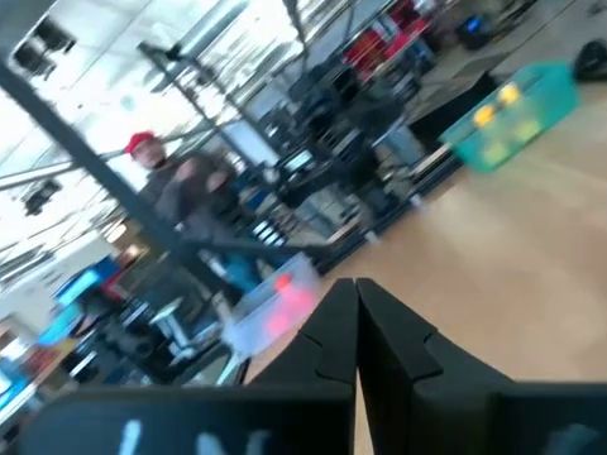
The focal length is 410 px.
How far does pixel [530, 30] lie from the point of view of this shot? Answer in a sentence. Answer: I'd estimate 14 ft.
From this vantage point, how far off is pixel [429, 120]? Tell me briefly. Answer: About 9 ft.
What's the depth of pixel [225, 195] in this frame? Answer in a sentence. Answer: I'd say 7 ft.
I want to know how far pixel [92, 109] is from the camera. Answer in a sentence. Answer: Pixel [92, 109] sits about 13 ft away.
